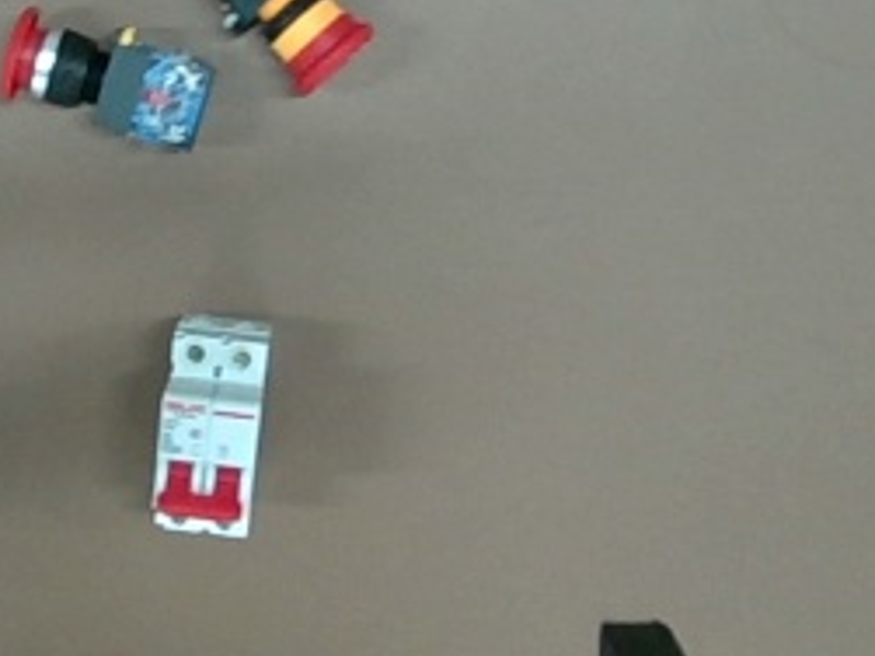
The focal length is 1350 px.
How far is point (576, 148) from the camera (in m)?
0.535
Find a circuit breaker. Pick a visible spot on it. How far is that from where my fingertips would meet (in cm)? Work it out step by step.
Where the fingertips would meet: pixel (201, 650), depth ~ 16.4 cm
Circuit breaker: pixel (214, 423), depth ~ 48.6 cm
Ahead = object depth - fingertip depth = 48.6 - 16.4 = 32.2 cm
Right of the fingertips ~ -1.6 cm
Down from the fingertips ~ 3.6 cm
Total distance = sqrt(ahead**2 + right**2 + down**2) = sqrt(32.2**2 + (-1.6)**2 + 3.6**2) = 32.4 cm
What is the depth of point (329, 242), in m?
0.542
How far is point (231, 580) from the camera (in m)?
0.560
